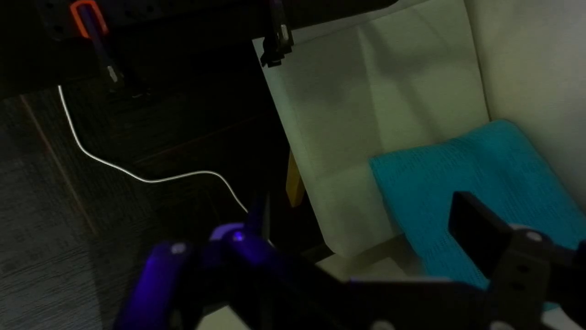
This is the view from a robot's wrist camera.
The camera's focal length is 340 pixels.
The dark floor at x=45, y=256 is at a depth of 49.2 in.
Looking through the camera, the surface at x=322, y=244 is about 58.0 in away.
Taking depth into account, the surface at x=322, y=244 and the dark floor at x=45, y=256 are 42.2 in apart.
